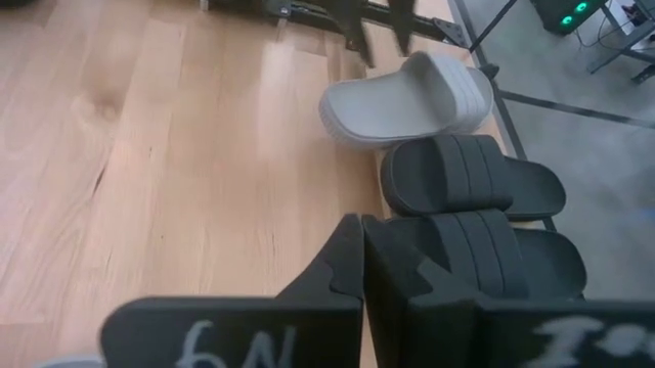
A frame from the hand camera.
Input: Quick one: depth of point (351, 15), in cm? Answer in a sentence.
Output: The distance between the lens and point (351, 15) is 25 cm.
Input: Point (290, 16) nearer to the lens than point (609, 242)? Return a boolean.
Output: True
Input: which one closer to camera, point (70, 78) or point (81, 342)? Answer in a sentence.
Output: Of point (70, 78) and point (81, 342), the lower depth value goes to point (81, 342).
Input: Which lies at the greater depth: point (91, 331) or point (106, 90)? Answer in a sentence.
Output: Comparing point (106, 90) and point (91, 331), the more distant object is point (106, 90).
